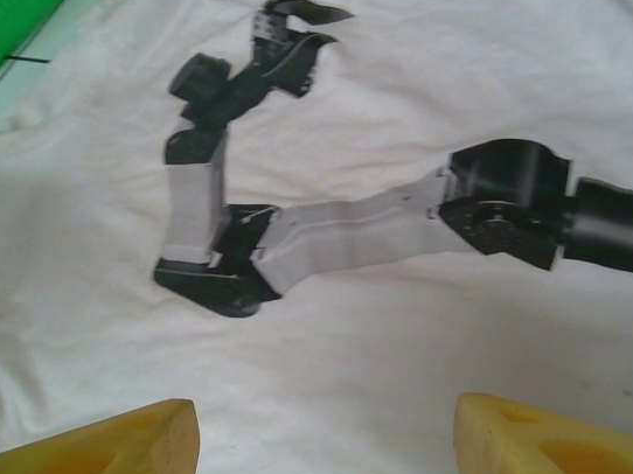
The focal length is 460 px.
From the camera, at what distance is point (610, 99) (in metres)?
0.22

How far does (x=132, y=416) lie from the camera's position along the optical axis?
80mm

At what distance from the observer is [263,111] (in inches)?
11.15

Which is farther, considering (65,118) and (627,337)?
(65,118)

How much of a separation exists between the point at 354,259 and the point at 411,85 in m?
0.11

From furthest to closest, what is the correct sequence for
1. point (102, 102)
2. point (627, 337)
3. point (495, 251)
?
point (102, 102) → point (495, 251) → point (627, 337)

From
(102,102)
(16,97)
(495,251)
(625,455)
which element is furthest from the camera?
(16,97)

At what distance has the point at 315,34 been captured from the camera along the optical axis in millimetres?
289

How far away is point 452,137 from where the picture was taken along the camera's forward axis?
9.17 inches

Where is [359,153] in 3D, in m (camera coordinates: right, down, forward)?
(0.023, -0.044, 0.246)

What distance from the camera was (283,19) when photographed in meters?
0.30

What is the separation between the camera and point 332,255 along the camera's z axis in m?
0.22

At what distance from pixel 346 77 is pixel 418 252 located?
12.6 centimetres

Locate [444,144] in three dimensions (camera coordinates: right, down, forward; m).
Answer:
(0.064, -0.046, 0.233)

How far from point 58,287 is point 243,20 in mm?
217

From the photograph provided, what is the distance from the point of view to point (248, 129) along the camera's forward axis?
280 millimetres

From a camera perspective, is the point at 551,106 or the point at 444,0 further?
the point at 444,0

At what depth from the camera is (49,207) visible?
302 mm

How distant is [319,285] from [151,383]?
3.68 inches

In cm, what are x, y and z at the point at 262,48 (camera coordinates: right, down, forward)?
(-3.5, -12.3, 30.3)

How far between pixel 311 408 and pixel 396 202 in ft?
0.34

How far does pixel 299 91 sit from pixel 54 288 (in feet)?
0.61

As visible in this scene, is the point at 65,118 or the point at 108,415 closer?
the point at 108,415
